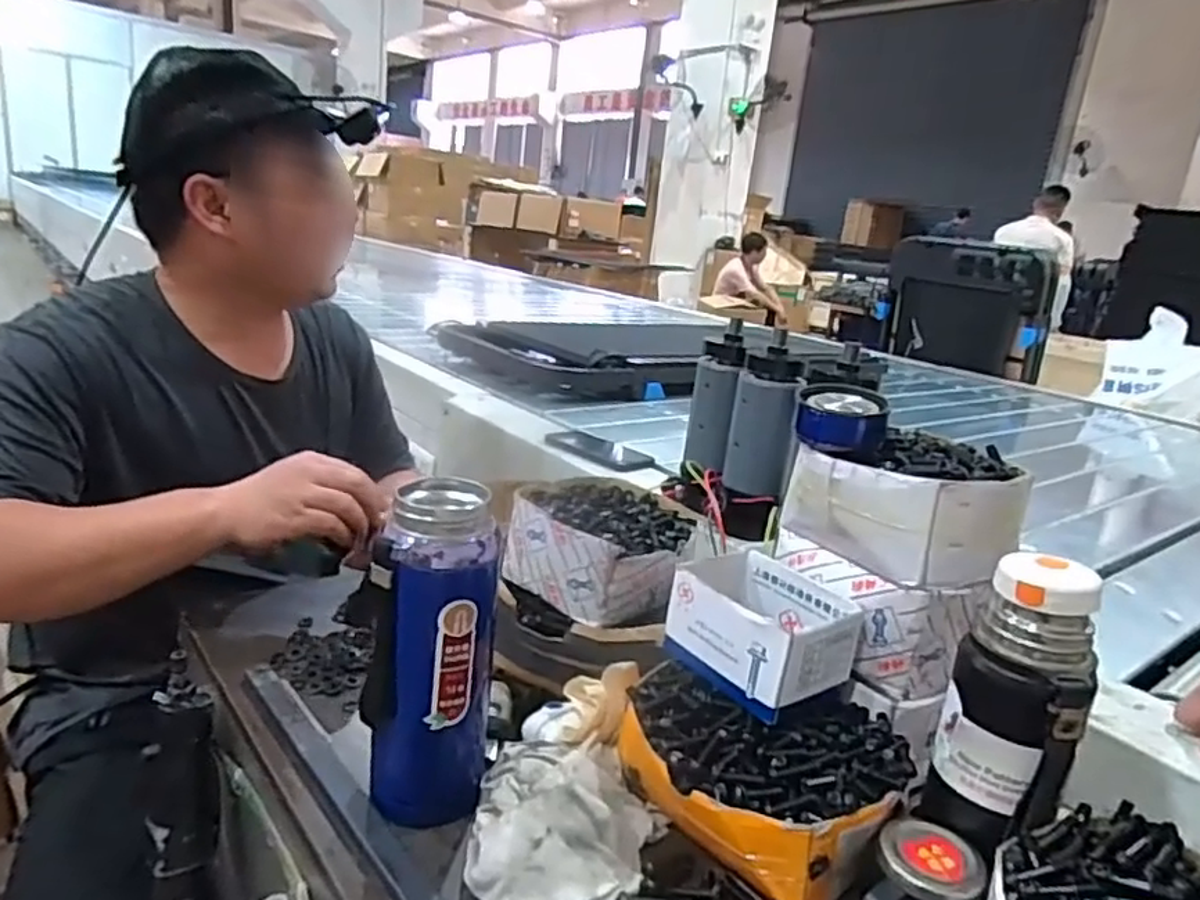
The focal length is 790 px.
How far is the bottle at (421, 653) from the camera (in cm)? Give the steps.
Edge pixels: (443, 478), (414, 828)
True size across the view ≈ 23.4 cm
Size in pixels = √((443 - 414)² + (828 - 478)²) = 351 px
Distance from the camera = focal length × true size / size in pixels = 790 × 23.4 / 351 = 52.7 cm
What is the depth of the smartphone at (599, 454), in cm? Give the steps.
Edge pixels: (550, 433), (646, 468)
True size across the view ≈ 15.5 cm
Size in pixels = √((646 - 550)² + (468 - 433)²) = 102 px
Distance from the camera = focal length × true size / size in pixels = 790 × 15.5 / 102 = 120.0 cm
